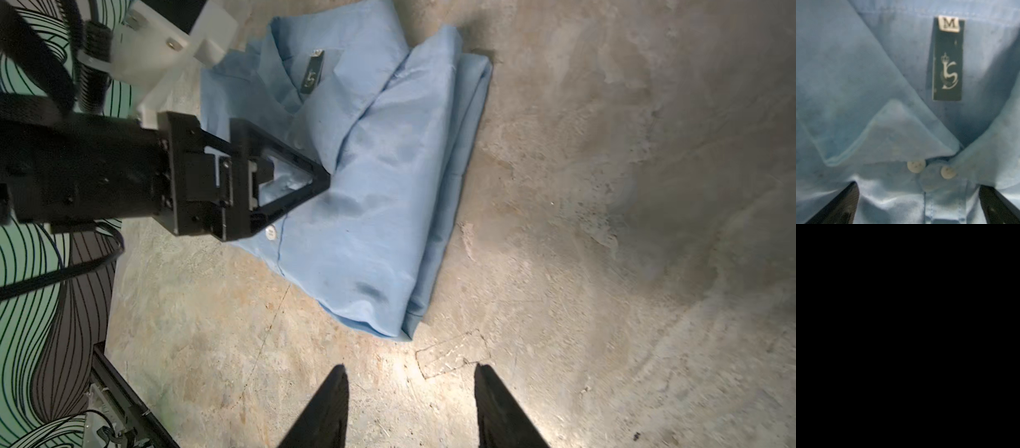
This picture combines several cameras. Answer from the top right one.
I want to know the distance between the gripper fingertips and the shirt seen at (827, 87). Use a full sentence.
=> The distance separating the shirt seen at (827, 87) from the fingertips is 86 mm.
